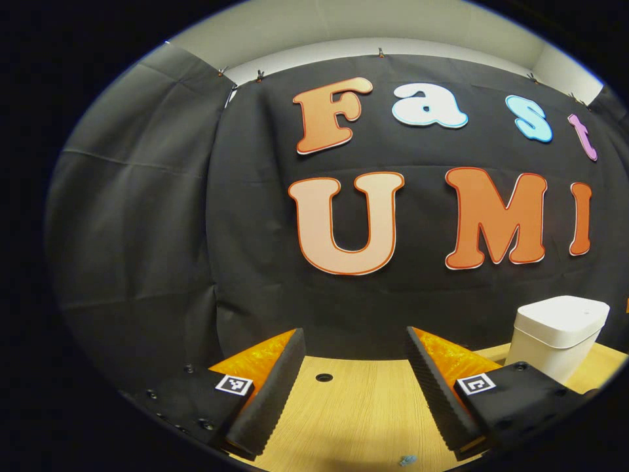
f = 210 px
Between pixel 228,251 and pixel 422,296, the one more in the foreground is pixel 422,296.
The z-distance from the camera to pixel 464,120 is 41.8 cm.
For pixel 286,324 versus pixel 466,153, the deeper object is pixel 286,324.
